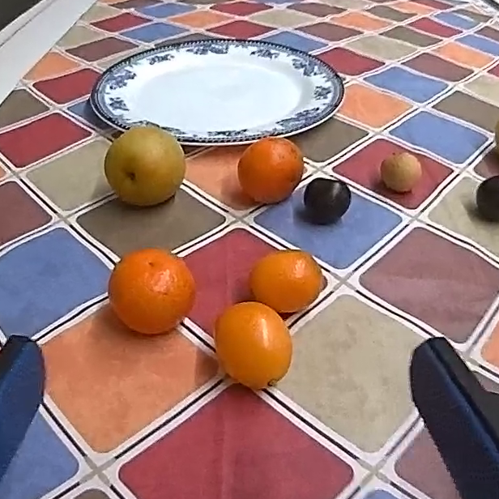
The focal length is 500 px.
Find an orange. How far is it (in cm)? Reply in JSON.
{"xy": [153, 286], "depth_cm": 21.4}
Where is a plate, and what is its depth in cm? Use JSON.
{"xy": [212, 92], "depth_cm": 43.3}
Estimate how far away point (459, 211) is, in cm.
29.9
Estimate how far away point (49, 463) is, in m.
0.173
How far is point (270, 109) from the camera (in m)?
0.406
